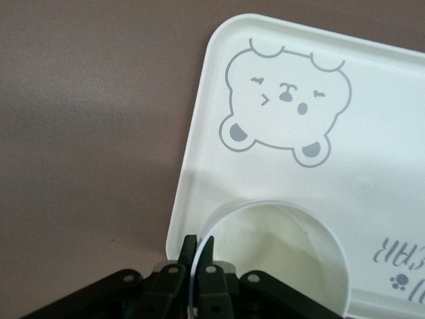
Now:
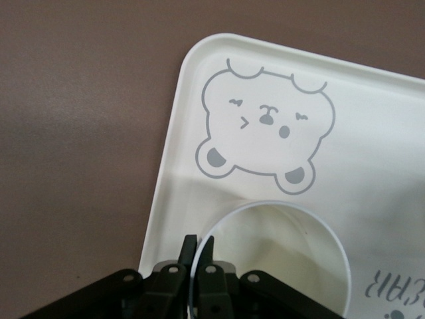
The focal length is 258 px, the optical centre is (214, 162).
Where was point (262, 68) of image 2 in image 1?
[283, 47]
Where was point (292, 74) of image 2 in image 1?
[311, 53]
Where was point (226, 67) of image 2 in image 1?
[248, 46]
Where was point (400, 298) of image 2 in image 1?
[405, 263]
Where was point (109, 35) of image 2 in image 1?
[138, 16]
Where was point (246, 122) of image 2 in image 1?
[266, 99]
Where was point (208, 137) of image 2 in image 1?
[231, 114]
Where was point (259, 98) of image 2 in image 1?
[279, 76]
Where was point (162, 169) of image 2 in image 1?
[189, 142]
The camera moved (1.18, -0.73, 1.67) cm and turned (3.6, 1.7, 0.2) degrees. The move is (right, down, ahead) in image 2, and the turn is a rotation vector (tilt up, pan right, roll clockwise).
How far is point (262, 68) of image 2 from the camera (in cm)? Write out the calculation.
Match in image 1: (283, 47)
Lens distortion: small
Without the rotation = (283, 47) rotated by (-3.6, -1.7, -0.2) degrees = (273, 66)
Shift in x = 273 - 262 = 11 px
Pixels from centre = 273 - 214 = 59 px
Depth = (focal length * move right - pixels from centre * move ahead) / shift = (258 * 1.18 - 59 * 1.67) / 11 = (304.44 - 98.53) / 11 = 205.91 / 11 = 18.7 cm
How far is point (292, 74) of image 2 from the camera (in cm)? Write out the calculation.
Match in image 1: (311, 53)
Lens distortion: small
Without the rotation = (311, 53) rotated by (-3.6, -1.7, -0.2) degrees = (300, 72)
Shift in x = 300 - 292 = 8 px, too small to triangulate
Depth: about 19.5 cm
